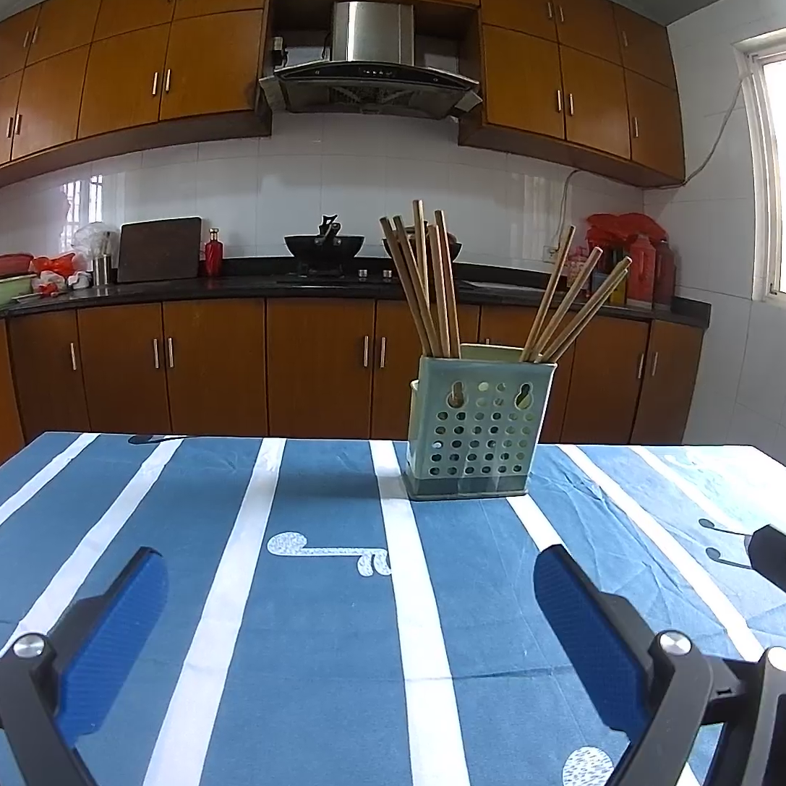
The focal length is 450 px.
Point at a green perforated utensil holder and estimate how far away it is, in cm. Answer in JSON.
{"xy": [481, 406], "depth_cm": 39.3}
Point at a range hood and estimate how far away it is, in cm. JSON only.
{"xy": [372, 73], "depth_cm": 126.1}
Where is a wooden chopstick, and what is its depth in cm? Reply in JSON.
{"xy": [561, 343], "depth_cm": 37.0}
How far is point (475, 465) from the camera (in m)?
0.42
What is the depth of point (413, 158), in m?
1.77
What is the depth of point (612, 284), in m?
0.33
